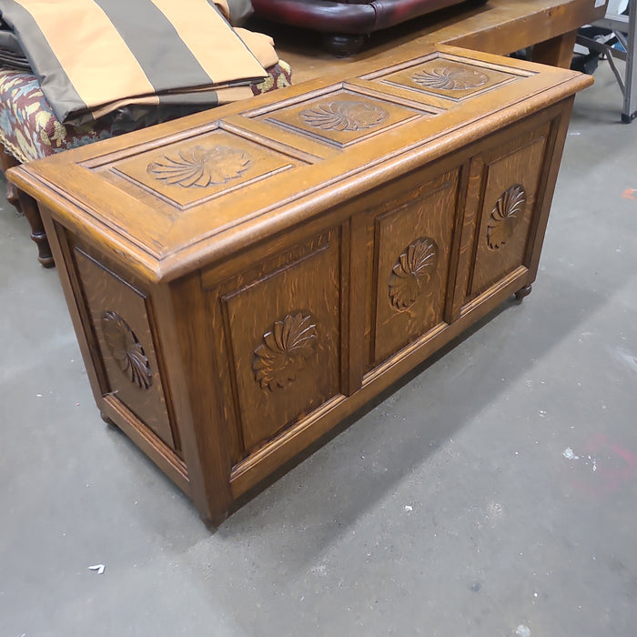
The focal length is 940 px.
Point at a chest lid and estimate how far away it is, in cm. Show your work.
Pixel: (282, 155)
Edge pixels: (59, 218), (587, 77)
Size in pixels = √((587 − 59)² + (218 − 77)²) = 547 px
Physical size ≈ 87.0 cm
Distance = focal length × physical size ÷ size in pixels = 940 × 87.0 ÷ 547 = 149.5 cm
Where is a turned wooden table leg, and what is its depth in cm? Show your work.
Pixel: (36, 228)
Edge pixels: (20, 190), (50, 267)
Size in pixels = √((50 − 20)² + (267 − 190)²) = 83 px
Physical size ≈ 19.5 cm
Distance = focal length × physical size ÷ size in pixels = 940 × 19.5 ÷ 83 = 220.8 cm
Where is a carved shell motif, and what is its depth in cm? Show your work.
Pixel: (201, 166)
Edge pixels: (148, 172), (249, 161)
Size in pixels = √((249 − 148)² + (172 − 161)²) = 102 px
Physical size ≈ 15.8 cm
Distance = focal length × physical size ÷ size in pixels = 940 × 15.8 ÷ 102 = 145.6 cm
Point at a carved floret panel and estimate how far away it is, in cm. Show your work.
Pixel: (341, 116)
Edge pixels: (248, 115), (430, 113)
Size in pixels = √((430 − 248)² + (115 − 113)²) = 182 px
Physical size ≈ 31.7 cm
Distance = focal length × physical size ÷ size in pixels = 940 × 31.7 ÷ 182 = 163.7 cm
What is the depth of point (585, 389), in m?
1.88
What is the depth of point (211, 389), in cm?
142.4
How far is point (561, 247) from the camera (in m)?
2.40
